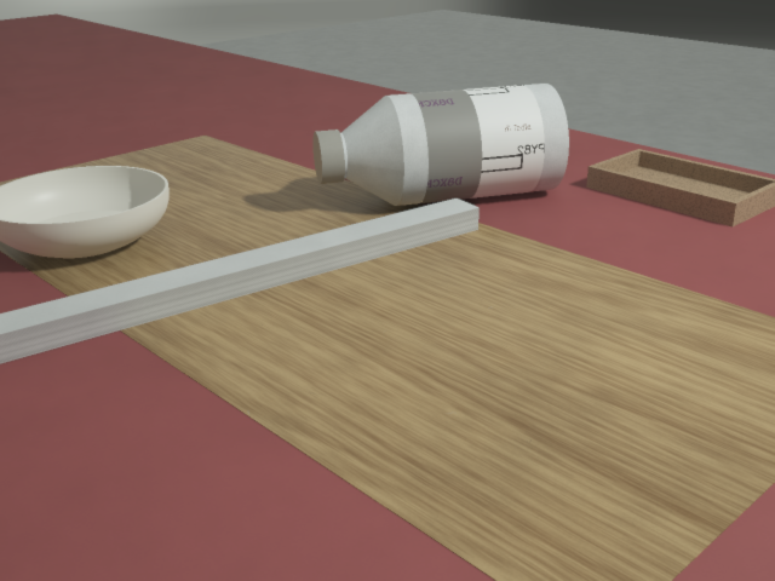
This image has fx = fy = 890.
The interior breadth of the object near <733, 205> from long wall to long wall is 0.05 m.
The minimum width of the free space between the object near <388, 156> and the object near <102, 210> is 0.08 m.
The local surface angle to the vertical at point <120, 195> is 40 degrees.
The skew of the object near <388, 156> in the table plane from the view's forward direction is 77 degrees.
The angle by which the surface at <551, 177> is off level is 58 degrees.
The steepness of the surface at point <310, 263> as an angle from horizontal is 90 degrees.
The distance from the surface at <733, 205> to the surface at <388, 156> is 0.19 m.
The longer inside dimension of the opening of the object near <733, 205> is 0.09 m.
